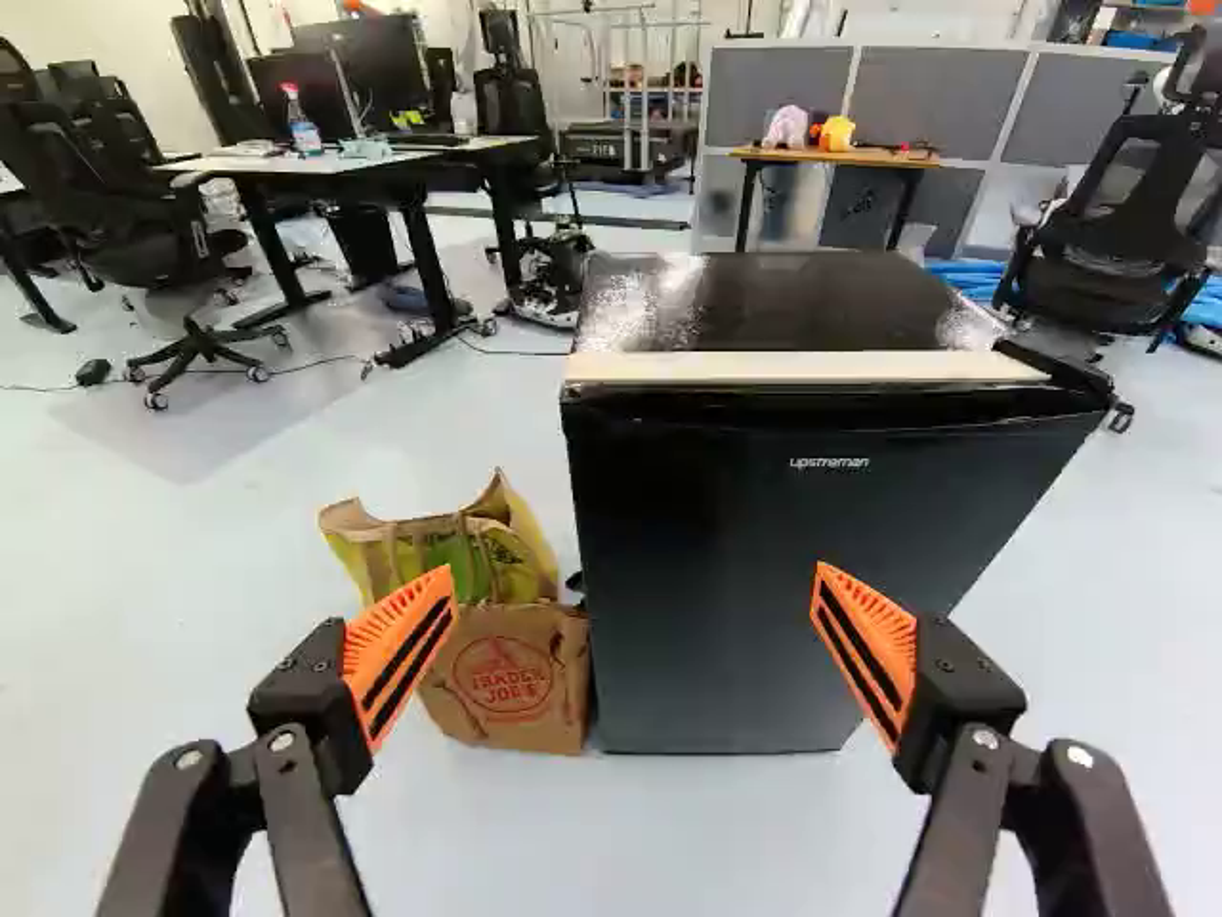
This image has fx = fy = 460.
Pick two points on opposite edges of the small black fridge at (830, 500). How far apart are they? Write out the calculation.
Actual span ~ 44.2 cm
Edge pixels: (575, 505), (1039, 497)
Span in pixels = sqrt((1039 - 575)**2 + (505 - 497)**2) = 464 px
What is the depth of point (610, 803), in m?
0.804
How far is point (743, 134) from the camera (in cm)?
258.6
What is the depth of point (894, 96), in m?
2.299
